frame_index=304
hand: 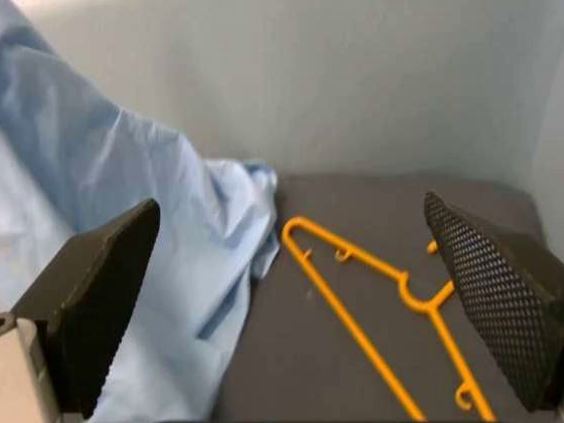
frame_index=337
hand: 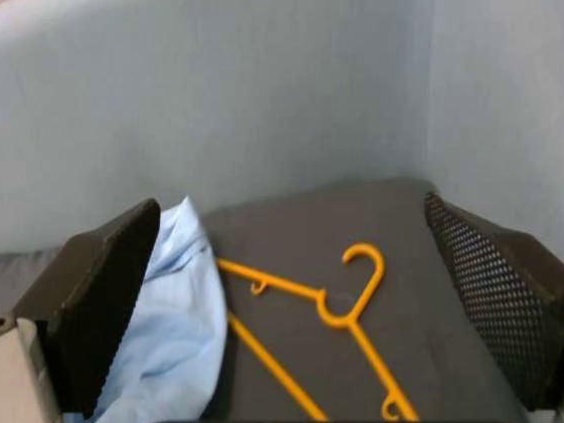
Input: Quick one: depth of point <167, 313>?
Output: The estimated depth of point <167, 313> from the camera is 45.1 cm.
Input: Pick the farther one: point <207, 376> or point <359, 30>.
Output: Of point <207, 376> and point <359, 30>, the one sitting further away is point <359, 30>.
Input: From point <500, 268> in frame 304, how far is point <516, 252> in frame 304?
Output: Measured point to point, point <500, 268> in frame 304 and point <516, 252> in frame 304 are 0.5 cm apart.
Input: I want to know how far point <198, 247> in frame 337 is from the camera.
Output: The camera sees point <198, 247> in frame 337 at a depth of 53.6 cm.
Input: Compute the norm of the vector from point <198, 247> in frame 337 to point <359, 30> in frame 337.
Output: Measured point to point, point <198, 247> in frame 337 and point <359, 30> in frame 337 are 36.4 cm apart.
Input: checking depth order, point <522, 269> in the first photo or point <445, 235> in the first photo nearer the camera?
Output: The nearer to the camera, of point <522, 269> in the first photo and point <445, 235> in the first photo, is point <522, 269> in the first photo.
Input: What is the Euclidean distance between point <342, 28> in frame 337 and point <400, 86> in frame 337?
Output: The distance separating point <342, 28> in frame 337 and point <400, 86> in frame 337 is roughly 12.2 cm.
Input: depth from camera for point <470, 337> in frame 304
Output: From the lens, point <470, 337> in frame 304 is about 43.6 cm away.
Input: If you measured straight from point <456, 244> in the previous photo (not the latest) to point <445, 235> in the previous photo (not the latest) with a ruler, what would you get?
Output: Measured in 3D, the distance from point <456, 244> in the previous photo (not the latest) to point <445, 235> in the previous photo (not the latest) is 0.6 cm.
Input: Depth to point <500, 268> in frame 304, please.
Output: Measured from the camera, point <500, 268> in frame 304 is 8.8 cm away.
